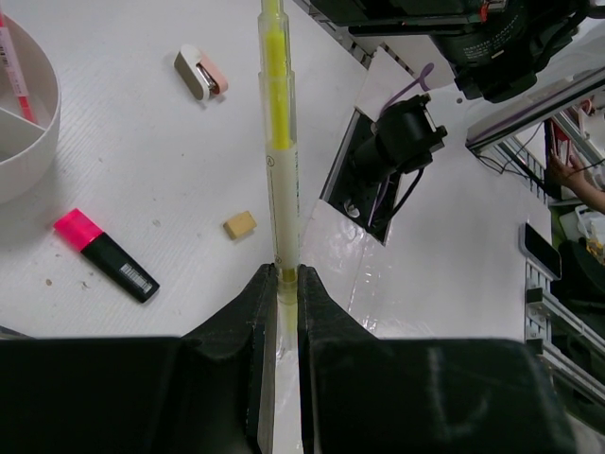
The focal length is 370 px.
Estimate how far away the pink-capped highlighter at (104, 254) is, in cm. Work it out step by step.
Physical span ≈ 10.4 cm
Endpoints: (63, 218), (152, 295)
Span in pixels = √((152 − 63)² + (295 − 218)²) = 118 px
Depth = focal length × physical span / span in pixels = 370 × 10.4 / 118 = 32.6 cm
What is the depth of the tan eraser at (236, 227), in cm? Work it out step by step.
Physical span ≈ 3.5 cm
Endpoints: (227, 233), (253, 217)
Span in pixels = √((253 − 227)² + (233 − 217)²) = 31 px
Depth = focal length × physical span / span in pixels = 370 × 3.5 / 31 = 41.8 cm
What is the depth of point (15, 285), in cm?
30.3
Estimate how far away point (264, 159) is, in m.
0.485
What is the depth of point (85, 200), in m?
0.351
